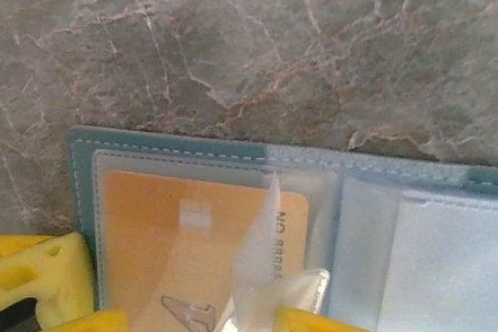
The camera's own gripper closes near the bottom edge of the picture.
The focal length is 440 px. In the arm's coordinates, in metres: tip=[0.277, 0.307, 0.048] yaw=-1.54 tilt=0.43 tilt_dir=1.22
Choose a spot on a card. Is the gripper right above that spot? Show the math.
Card: at (173, 234)
Where the gripper would land: (236, 274)
Error right in the image ≈ -0.020 m
Error up in the image ≈ 0.006 m
Image right, in the arm's axes = (cos(yaw), sin(yaw)) = (cos(-1.54), sin(-1.54)) = (0.031, -1.000)
Image up, in the arm's axes = (-sin(yaw), cos(yaw)) = (1.000, 0.031)
Move = error right × image right + error up × image up = -0.020 × (0.031, -1.000) + 0.006 × (1.000, 0.031) = (0.005, 0.020) m
New position = tip + move = (0.277, 0.307) + (0.005, 0.020) = (0.282, 0.327) m
Length of the move = √(0.005² + 0.020²) = 0.021 m
Lined up (within 0.02 m)? 0.021 ≥ 0.02, so no
